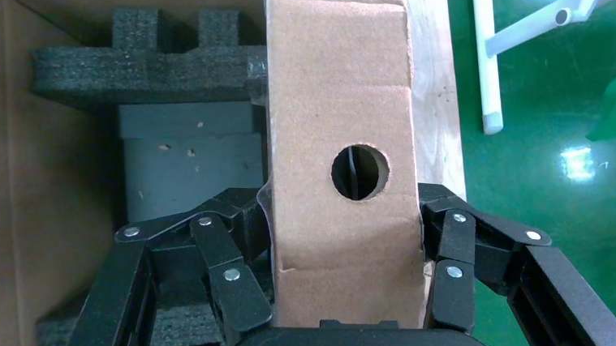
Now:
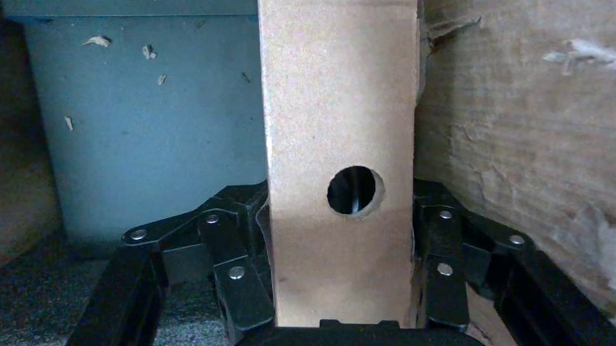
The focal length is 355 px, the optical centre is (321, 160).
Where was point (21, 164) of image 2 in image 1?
[113, 219]
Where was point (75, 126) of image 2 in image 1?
[144, 196]
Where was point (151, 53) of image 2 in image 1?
[192, 154]
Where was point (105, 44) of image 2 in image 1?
[166, 149]
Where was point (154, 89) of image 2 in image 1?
[193, 174]
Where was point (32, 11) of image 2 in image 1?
[134, 135]
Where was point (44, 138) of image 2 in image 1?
[125, 204]
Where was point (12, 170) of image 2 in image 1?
[109, 223]
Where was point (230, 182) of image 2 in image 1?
hidden
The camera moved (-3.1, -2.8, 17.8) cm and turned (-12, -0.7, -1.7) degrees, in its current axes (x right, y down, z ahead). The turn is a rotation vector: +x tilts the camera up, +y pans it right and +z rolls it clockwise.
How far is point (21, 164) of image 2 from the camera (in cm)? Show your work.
In image 1: (113, 219)
Lens distortion: small
With the camera's turn undone = (113, 219) rotated by (12, 0.7, 1.7) degrees = (120, 138)
Parallax in x = 120 - 21 = 99 px
Pixels from centre = 120 - 321 = -201 px
Depth = (focal length * move right - pixels from centre * move ahead) / parallax = (355 * (-3.1) - (-201) * 17.8) / 99 = (-1100.5 - (-3577.8)) / 99 = 2477.3 / 99 = 25.0 cm
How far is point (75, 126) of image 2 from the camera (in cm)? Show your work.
In image 1: (144, 196)
Lens distortion: small
With the camera's turn undone = (144, 196) rotated by (12, 0.7, 1.7) degrees = (149, 116)
Parallax in x = 149 - 75 = 74 px
Pixels from centre = 149 - 321 = -172 px
Depth = (focal length * move right - pixels from centre * move ahead) / parallax = (355 * (-3.1) - (-172) * 17.8) / 74 = (-1100.5 - (-3061.6)) / 74 = 1961.1 / 74 = 26.5 cm
